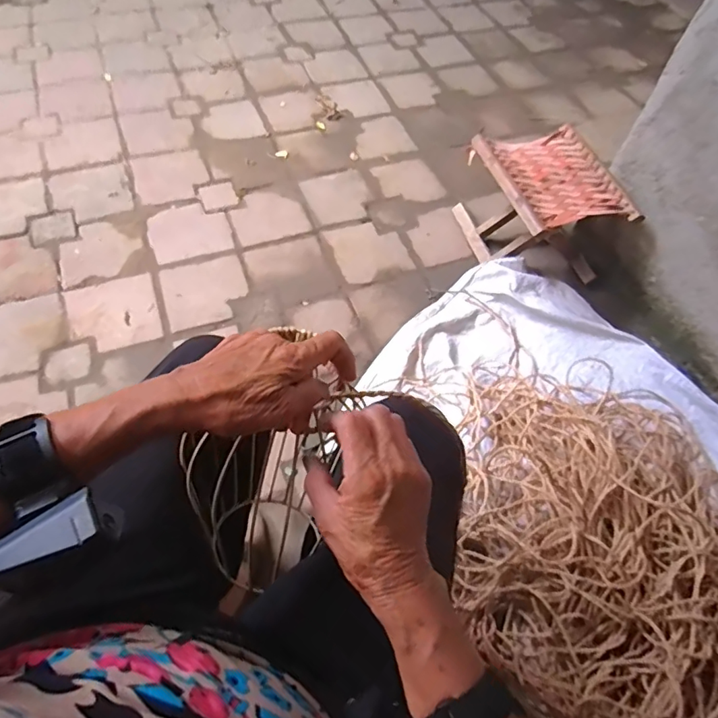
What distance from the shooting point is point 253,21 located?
1860 mm

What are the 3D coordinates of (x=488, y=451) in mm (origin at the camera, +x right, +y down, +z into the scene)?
(251, 178, 991)

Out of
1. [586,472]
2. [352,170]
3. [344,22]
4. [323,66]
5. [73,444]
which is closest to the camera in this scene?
[73,444]

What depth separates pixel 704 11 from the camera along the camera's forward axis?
890 millimetres

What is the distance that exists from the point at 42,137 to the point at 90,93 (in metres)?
0.240

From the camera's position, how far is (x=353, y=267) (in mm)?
1252

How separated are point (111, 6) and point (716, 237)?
2141 mm

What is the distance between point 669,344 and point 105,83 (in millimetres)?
1794

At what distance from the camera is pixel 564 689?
0.741 meters

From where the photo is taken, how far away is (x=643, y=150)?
109.0 cm

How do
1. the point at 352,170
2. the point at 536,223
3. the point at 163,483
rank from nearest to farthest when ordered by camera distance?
1. the point at 163,483
2. the point at 536,223
3. the point at 352,170

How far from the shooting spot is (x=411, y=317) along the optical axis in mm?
1173

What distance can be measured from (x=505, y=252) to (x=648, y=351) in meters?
0.396

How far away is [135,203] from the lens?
1.310m

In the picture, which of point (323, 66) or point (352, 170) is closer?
point (352, 170)

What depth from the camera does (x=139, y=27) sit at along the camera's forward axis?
70.88 inches

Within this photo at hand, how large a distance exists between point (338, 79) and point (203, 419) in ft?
5.582

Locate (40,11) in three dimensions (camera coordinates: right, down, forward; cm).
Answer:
(-119.0, -129.9, 186.5)

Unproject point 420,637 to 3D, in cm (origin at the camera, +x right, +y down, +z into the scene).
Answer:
(3.8, 17.2, 31.8)

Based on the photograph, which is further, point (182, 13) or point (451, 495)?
point (182, 13)

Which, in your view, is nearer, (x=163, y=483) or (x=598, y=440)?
(x=163, y=483)

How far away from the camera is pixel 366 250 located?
1.291 metres

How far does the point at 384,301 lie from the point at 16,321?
809 millimetres
